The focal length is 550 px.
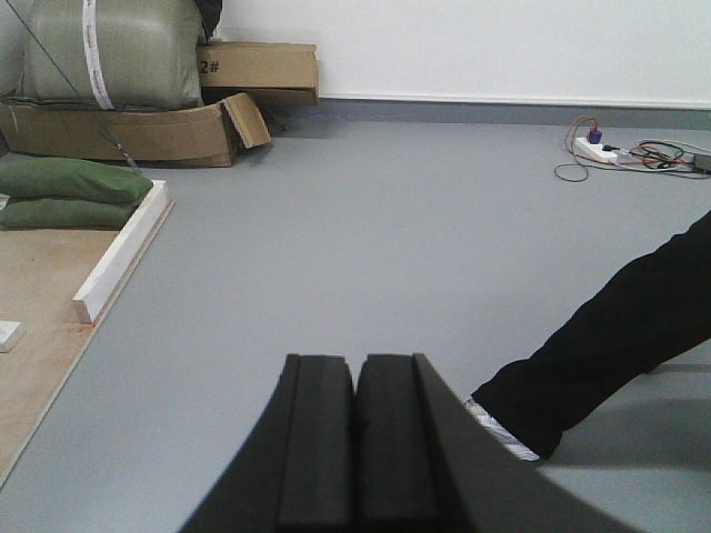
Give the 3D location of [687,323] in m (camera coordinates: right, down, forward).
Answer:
(0.592, 0.133, 0.989)

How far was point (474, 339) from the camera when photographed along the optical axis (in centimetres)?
143.4

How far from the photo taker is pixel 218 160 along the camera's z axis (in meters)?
2.226

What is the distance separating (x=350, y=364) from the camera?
1.317m

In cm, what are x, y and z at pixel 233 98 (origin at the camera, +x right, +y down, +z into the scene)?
(-47.4, -59.8, 219.3)

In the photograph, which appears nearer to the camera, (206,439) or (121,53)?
(206,439)

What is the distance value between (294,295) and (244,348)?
0.772 ft

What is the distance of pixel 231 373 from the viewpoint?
1.321 m

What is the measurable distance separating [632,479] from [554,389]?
0.842ft

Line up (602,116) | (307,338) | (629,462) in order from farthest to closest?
(602,116) > (307,338) > (629,462)

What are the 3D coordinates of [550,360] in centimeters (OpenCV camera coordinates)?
(38.0, 21.5, 107.3)

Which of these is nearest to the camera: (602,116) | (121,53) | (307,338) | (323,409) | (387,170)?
(323,409)

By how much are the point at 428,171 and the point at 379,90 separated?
1.961ft

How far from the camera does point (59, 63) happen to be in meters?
1.985

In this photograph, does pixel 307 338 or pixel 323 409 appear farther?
pixel 307 338

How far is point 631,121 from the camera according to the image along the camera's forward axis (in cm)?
263.2

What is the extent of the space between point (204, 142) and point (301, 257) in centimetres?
73.9

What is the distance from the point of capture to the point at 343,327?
146.5 centimetres

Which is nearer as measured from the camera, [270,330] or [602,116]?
[270,330]

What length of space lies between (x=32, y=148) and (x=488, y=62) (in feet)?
6.436

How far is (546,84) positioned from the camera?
2556 millimetres

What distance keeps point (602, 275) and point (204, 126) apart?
1.492 meters

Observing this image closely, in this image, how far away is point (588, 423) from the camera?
1.221 m
